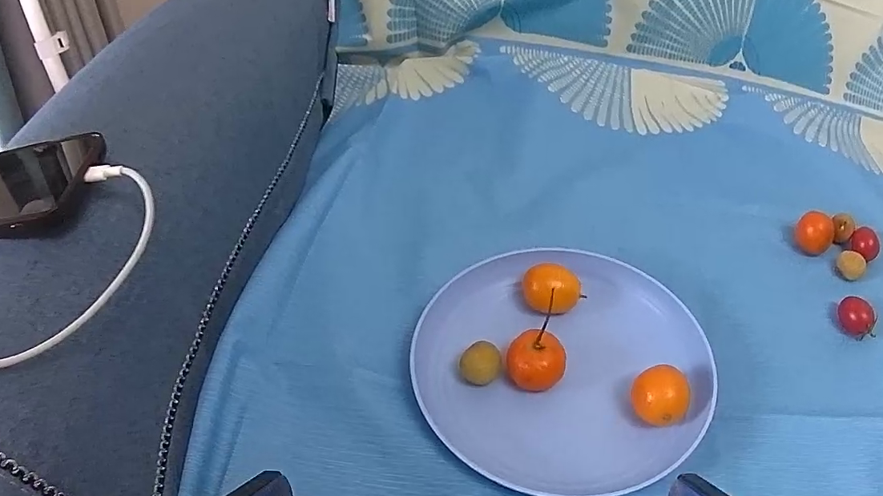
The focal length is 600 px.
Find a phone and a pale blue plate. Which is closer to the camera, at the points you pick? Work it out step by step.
Phone: at (18, 191), depth ≈ 24.4 cm
Pale blue plate: at (574, 441), depth ≈ 34.4 cm
Compare the depths: 24.4 < 34.4
Closer: phone
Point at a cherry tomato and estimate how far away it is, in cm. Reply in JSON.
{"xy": [863, 242], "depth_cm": 43.8}
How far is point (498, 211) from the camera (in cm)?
47.1
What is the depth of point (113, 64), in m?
0.354
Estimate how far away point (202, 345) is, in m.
0.348
